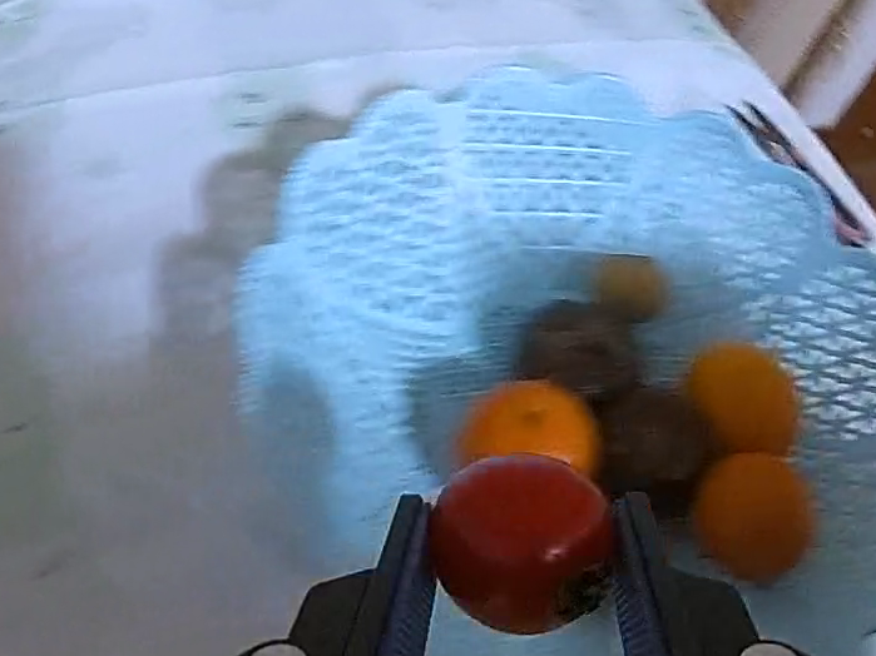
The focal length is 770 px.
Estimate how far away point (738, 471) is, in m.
0.211
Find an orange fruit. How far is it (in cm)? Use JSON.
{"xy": [756, 513], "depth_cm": 20.4}
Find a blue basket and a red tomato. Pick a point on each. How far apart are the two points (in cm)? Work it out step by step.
Blue basket: pixel (436, 225), depth ≈ 25.5 cm
Red tomato: pixel (519, 536), depth ≈ 11.0 cm
Offset across the image ≈ 6.9 cm
Depth offset = 25.5 - 11.0 = 14.5 cm
Straight-line distance = √(offset across the image² + depth offset²) = √(6.9² + 14.5²) = 16.1 cm
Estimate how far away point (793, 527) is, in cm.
20.6
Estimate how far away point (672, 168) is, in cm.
27.8
